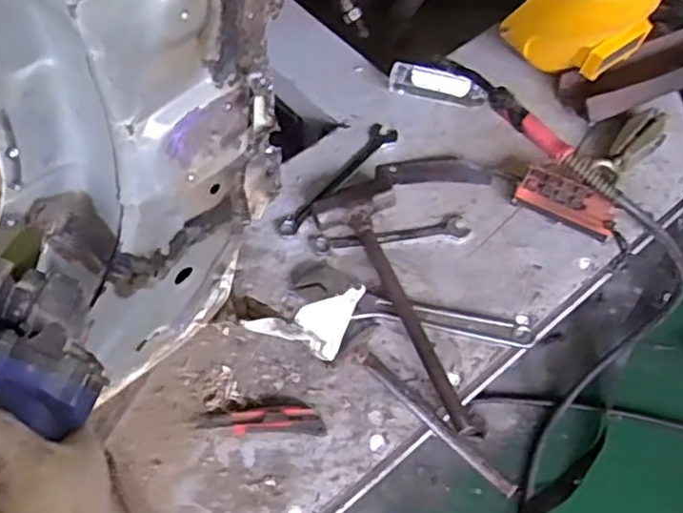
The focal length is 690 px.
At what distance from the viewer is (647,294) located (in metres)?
1.450

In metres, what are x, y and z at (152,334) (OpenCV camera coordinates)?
(-0.170, 0.070, 0.626)

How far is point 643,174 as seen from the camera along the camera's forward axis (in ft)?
3.892

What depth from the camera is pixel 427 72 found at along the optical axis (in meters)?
1.262

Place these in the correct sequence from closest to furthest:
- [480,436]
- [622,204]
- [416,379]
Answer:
[416,379]
[622,204]
[480,436]

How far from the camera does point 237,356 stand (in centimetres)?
102.7

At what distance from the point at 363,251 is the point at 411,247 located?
0.076 meters

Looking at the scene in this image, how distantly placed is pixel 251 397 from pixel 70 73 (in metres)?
0.632

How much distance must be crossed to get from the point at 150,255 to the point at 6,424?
159 mm

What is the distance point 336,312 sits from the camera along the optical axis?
70.2cm

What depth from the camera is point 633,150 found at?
1.170 meters

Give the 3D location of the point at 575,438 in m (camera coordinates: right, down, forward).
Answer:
(0.491, 0.381, 1.461)

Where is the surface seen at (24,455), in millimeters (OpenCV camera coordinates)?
(-187, 117, 408)

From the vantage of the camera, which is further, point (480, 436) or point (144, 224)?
point (480, 436)

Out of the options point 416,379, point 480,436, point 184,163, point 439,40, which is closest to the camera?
point 184,163

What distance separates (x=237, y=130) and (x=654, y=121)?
0.953 meters

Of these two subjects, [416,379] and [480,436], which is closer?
[416,379]

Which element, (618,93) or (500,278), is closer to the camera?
(500,278)

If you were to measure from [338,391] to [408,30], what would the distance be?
1.227 m

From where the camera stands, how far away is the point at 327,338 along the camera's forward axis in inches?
27.62

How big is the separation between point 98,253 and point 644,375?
132.4 cm

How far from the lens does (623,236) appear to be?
1122 mm

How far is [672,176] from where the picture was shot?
1.181m
